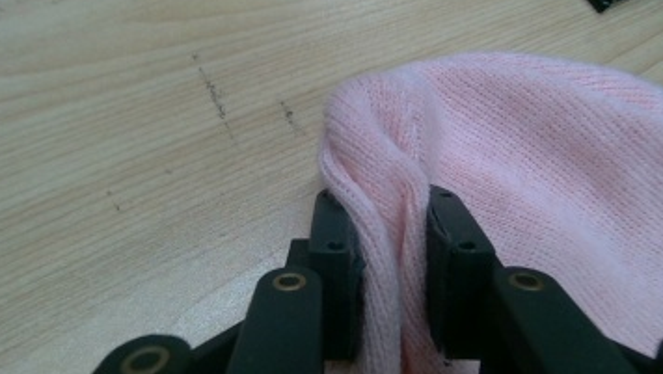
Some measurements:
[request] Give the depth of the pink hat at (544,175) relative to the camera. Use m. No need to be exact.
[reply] 0.12 metres
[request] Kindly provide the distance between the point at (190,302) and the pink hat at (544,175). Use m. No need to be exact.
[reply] 0.11 metres
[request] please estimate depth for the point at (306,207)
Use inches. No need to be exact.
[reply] 5 inches
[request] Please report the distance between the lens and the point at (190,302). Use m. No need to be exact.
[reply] 0.12 metres
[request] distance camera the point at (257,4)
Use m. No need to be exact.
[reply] 0.16 metres
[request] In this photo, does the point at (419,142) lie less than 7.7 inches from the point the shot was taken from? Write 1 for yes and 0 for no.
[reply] 1
